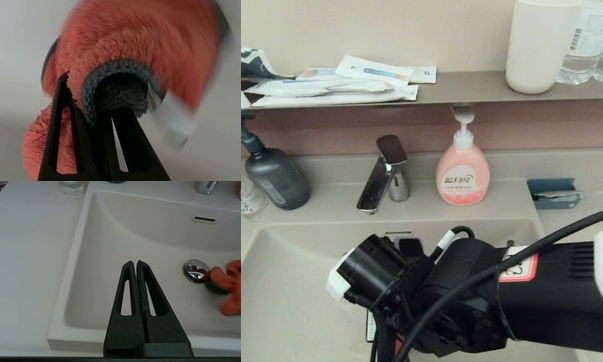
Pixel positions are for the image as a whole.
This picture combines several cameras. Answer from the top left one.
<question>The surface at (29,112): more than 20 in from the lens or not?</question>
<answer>no</answer>
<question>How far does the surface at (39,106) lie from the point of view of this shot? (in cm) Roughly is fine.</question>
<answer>26 cm</answer>
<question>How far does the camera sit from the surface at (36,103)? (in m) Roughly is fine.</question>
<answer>0.26 m</answer>
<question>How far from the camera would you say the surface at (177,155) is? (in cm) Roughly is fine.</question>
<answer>26 cm</answer>
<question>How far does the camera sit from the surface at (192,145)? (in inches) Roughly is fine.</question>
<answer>10 in</answer>
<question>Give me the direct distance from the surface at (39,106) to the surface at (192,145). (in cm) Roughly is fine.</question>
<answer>13 cm</answer>
